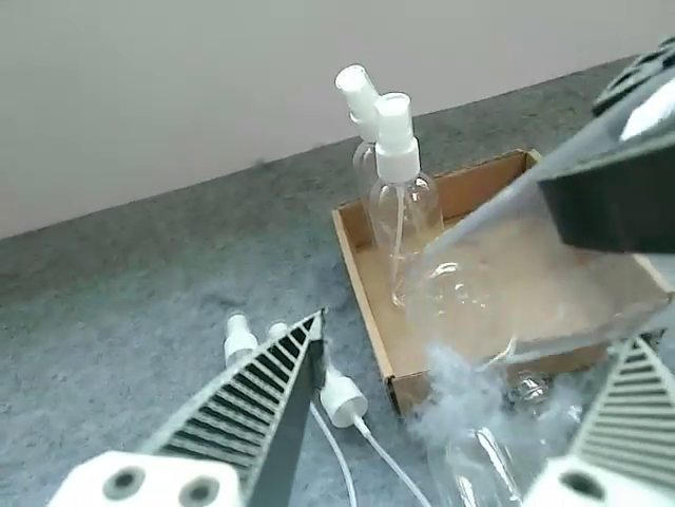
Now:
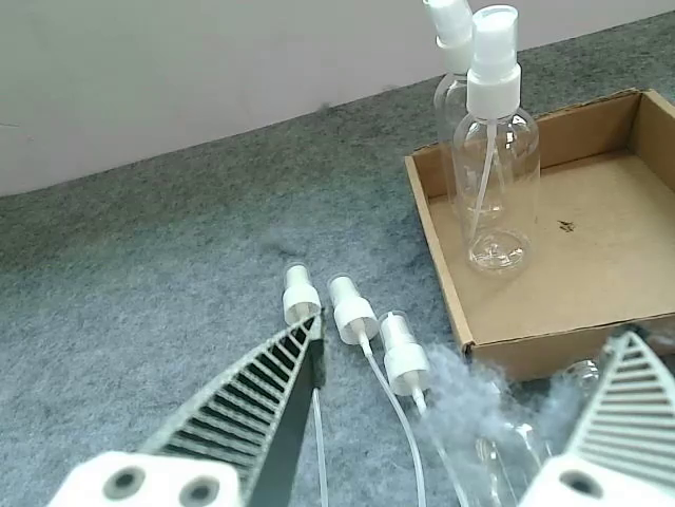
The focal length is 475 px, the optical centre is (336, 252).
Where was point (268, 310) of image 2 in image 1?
[210, 358]
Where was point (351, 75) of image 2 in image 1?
[283, 135]
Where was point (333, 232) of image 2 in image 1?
[271, 282]
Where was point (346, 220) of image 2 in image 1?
[282, 269]
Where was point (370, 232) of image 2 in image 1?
[304, 280]
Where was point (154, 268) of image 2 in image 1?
[95, 325]
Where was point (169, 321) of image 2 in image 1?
[111, 376]
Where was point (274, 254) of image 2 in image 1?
[215, 304]
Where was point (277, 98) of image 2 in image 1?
[214, 156]
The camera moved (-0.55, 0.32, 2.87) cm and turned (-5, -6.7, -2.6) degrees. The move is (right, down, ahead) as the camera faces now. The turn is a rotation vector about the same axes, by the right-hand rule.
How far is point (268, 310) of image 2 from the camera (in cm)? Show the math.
Same point in image 1: (210, 358)
Lens distortion: small
With the camera's turn undone = (210, 358) rotated by (5, 6.7, 2.6) degrees = (266, 309)
Shift in x = 266 − 268 = -2 px, too small to triangulate
Depth ≈ 30.5 cm
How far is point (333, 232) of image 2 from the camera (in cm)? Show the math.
Same point in image 1: (271, 282)
Lens distortion: small
With the camera's turn undone = (271, 282) rotated by (5, 6.7, 2.6) degrees = (327, 239)
Shift in y = 239 − 232 = 7 px, too small to triangulate
Depth ≈ 33.7 cm
